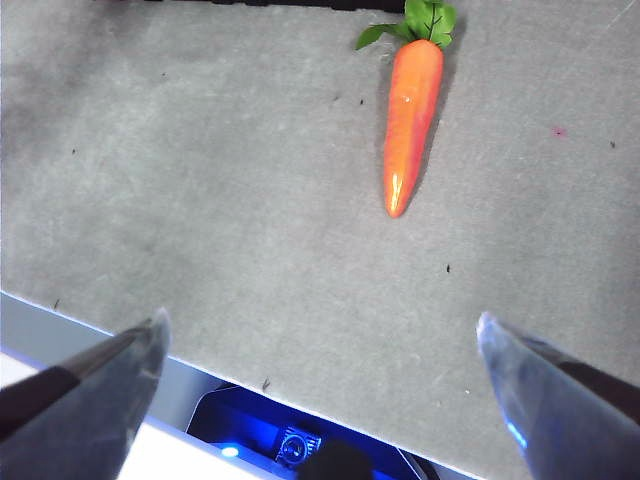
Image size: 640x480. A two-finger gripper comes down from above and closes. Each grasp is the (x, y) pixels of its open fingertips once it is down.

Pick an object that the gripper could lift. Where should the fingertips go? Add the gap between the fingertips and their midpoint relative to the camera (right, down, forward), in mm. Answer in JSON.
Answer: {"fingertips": [[375, 135], [443, 138]], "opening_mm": 54, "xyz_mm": [64, -82, 361]}

